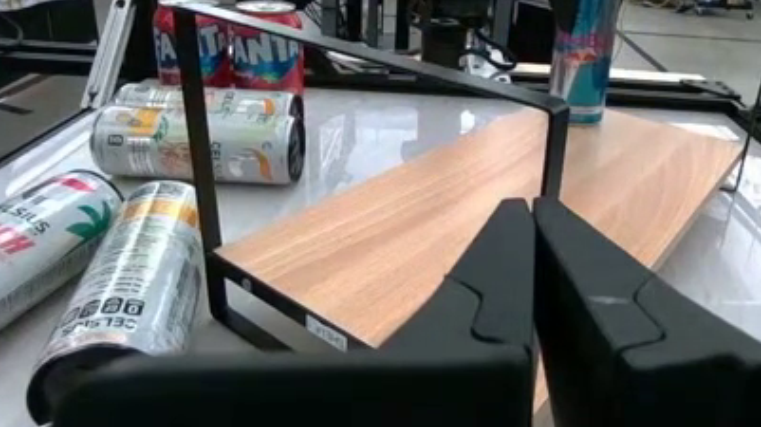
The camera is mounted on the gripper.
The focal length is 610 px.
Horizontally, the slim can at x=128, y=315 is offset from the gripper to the left.
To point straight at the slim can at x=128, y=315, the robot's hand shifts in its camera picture down.
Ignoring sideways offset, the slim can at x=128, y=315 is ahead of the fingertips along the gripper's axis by 13 centimeters.
